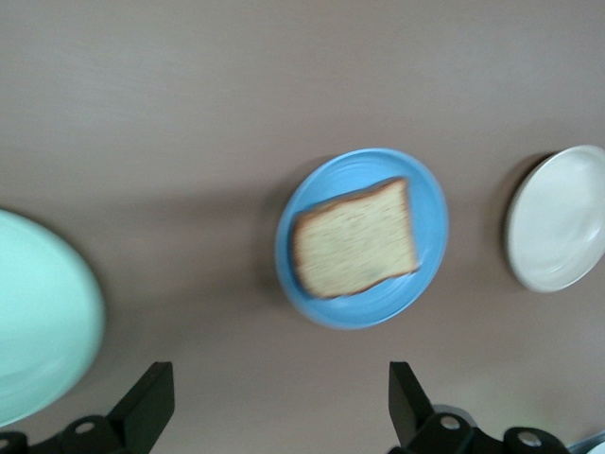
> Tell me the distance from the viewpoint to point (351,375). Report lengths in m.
Around 0.463 m.
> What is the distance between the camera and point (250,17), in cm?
Around 32.5 cm.
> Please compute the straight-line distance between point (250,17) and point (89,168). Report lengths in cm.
Around 19.4 cm.
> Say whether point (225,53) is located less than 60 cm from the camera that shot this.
Yes.
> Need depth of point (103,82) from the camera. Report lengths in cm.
Around 30.1 cm.
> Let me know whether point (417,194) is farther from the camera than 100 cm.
No.
